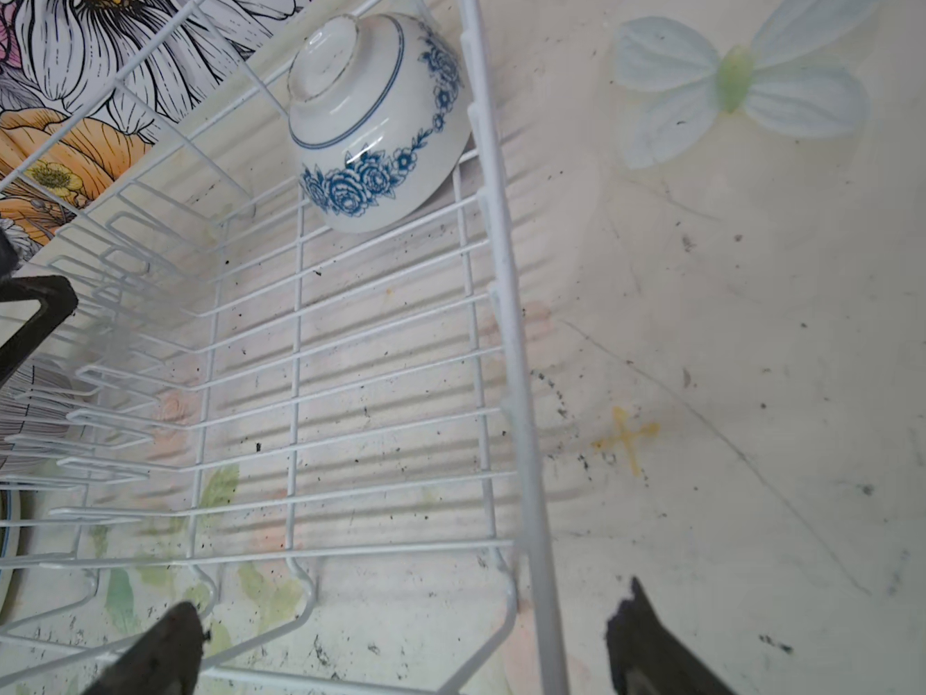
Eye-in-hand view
<question>If you stood where the camera is, facing the same way, which way, right or left, would you turn your head to look straight at the dish rack near (280, 335)? Answer in JSON.</question>
<answer>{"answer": "left"}</answer>
<question>If the camera turned toward the dish rack near (280, 335) and badly overshot, from which edge of the view would the dish rack near (280, 335) leave, left or right? Answer in JSON.</question>
<answer>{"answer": "right"}</answer>
